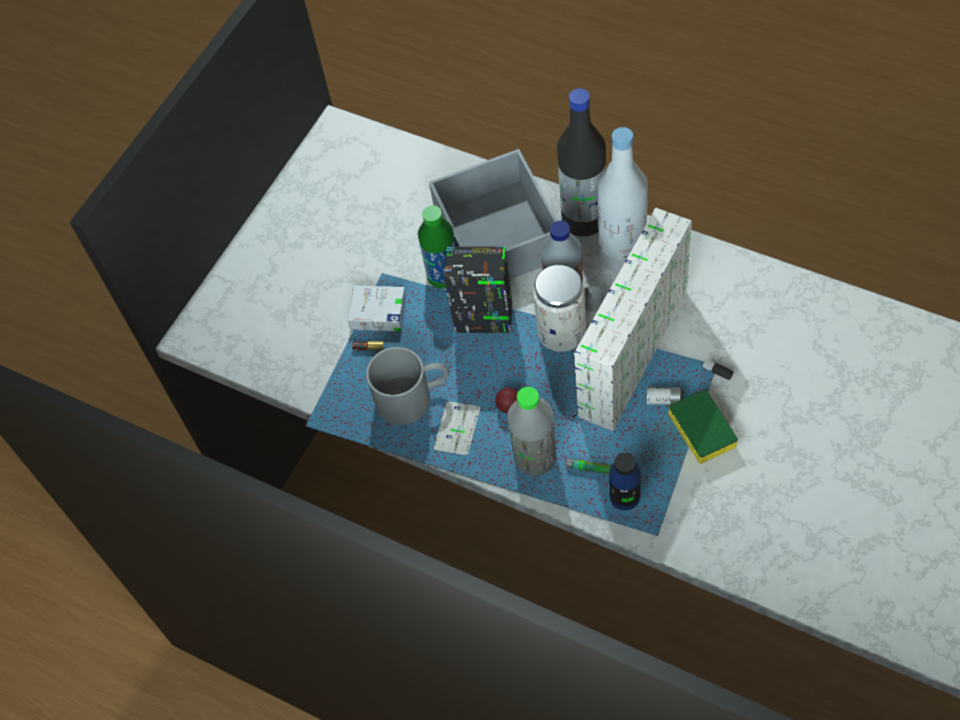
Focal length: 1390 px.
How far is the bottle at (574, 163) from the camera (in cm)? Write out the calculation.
True size ≈ 7.3 cm
Edge pixels: (558, 163), (605, 163)
Size in the image = 605 - 558 = 47 px
Depth = focal length × true size / size in the image = 1390 × 7.3 / 47 = 215.9 cm
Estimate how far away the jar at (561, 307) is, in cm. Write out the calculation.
True size ≈ 7.5 cm
Edge pixels: (535, 310), (584, 305)
Size in the image = √((584 - 535)² + (310 - 305)²) = 49 px
Depth = focal length × true size / size in the image = 1390 × 7.5 / 49 = 212.8 cm
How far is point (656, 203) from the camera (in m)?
3.22
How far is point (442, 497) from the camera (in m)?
2.88
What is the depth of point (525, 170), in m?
2.29
